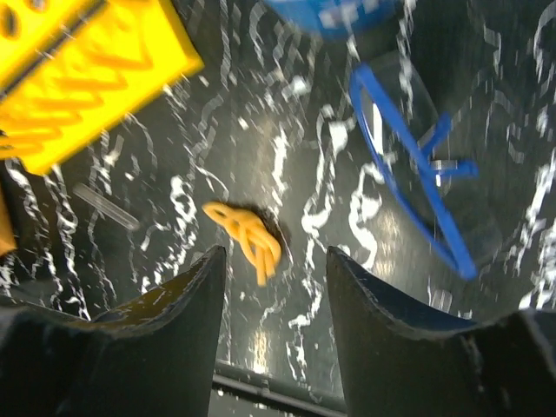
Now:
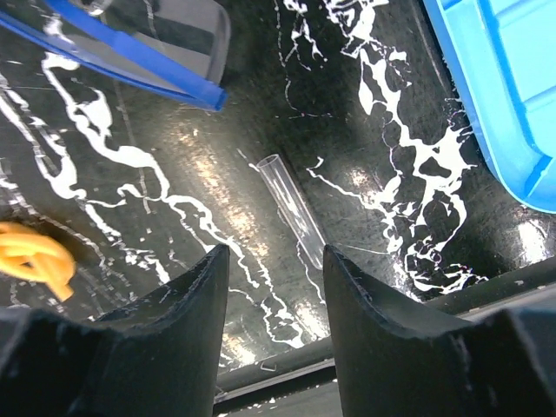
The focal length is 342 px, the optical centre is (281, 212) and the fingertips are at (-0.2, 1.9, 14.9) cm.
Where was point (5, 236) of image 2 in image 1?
[257, 228]
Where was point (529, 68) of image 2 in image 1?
out of view
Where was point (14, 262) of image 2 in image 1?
[248, 245]
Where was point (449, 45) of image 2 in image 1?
out of view
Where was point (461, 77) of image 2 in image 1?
out of view
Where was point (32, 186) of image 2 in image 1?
[290, 209]
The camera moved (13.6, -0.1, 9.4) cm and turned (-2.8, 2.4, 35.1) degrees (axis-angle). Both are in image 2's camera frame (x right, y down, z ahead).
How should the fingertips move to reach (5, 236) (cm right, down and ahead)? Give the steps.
Match in image 1: (257, 228)
Lens distortion: small
Without the rotation = (257, 228) rotated by (2.8, -2.4, -35.1) degrees = (252, 227)
Parallax in x = 252 - 5 = 247 px
Pixels from centre = 252 - 281 = -29 px
Depth = (focal length * move right - pixels from centre * move ahead) / parallax = (342 * 13.6 - (-29) * 9.4) / 247 = (4651.2 - (-272.6)) / 247 = 4923.8 / 247 = 19.9 cm
Right of the camera ~ -16.3 cm
Down from the camera ~ 1.5 cm
Offset = (right, down, depth) - fingertips = (-16.3, 1.5, 19.9) - (-0.2, 1.9, 14.9) = (-16.1, -0.4, 5.0) cm
Between the fingers? no
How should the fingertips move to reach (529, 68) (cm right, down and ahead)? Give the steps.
Match in image 1: out of view, so can't triangulate
Estimated depth ~ 15.0 cm
Right of the camera ~ 11.1 cm
Down from the camera ~ -6.4 cm
Offset = (right, down, depth) - fingertips = (11.1, -6.4, 15.0) - (-0.2, 1.9, 14.9) = (11.3, -8.3, 0.1) cm
Between the fingers? no
